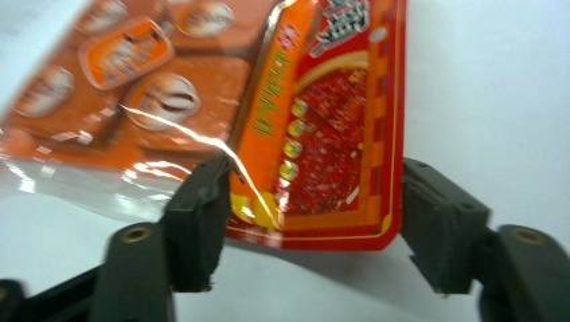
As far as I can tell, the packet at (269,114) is one hundred fifty-one millimetres from the camera.
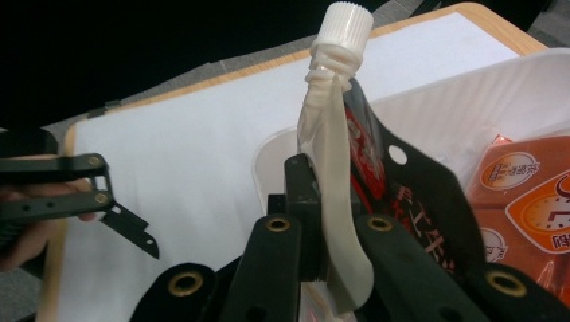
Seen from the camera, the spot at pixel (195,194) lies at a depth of two hundred seventy millimetres.
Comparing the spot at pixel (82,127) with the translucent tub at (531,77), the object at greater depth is the spot at pixel (82,127).
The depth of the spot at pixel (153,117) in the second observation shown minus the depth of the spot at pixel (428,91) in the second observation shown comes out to one hundred forty-three millimetres.
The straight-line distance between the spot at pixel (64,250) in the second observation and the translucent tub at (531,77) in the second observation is three hundred ninety-nine millimetres.
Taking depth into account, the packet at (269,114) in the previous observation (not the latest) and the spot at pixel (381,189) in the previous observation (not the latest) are seventy-nine millimetres apart.
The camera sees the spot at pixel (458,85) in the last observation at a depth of one hundred ninety-four millimetres.
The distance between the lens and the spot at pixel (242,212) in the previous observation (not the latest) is one hundred twenty-nine millimetres.
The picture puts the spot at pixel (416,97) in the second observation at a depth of one hundred ninety-one millimetres.
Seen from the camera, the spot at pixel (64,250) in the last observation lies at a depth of two hundred fifty-four millimetres.
